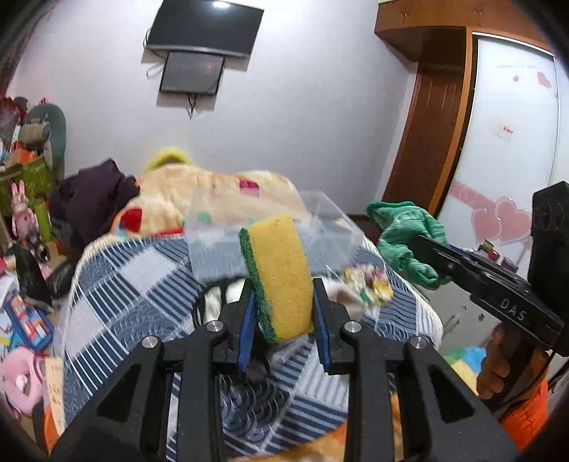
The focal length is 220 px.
**Question:** Point 367,187 is less than 5.1 metres from camera, true?
**Answer:** Yes

**Question:** Is it point 368,177 or point 295,142 that's closer to the camera?
**Answer:** point 295,142

**Question:** Between point 209,303 and point 164,138, what's closest to the camera?
**Answer:** point 209,303

**Question:** Is the point @ 213,192 nearer the camera than the wooden wardrobe @ 445,124 is?
**Answer:** Yes

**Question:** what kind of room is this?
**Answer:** a cluttered bedroom

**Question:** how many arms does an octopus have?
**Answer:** an octopus has eight arms.

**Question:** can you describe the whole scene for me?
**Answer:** a gripper with black and blue fingers is holding a yellow and green sponge-like block above a bed with patterned bedding. a clear plastic box sits on the bed, and another black gripper on the right has a green cloth at its tip. there are screens on the wall, a tall wardrobe on the right and lots of clutter on the left.

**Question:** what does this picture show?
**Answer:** a robot gripper holds a yellow and green block over a messy bed while a second gripper reaches in from the right with a green cloth.

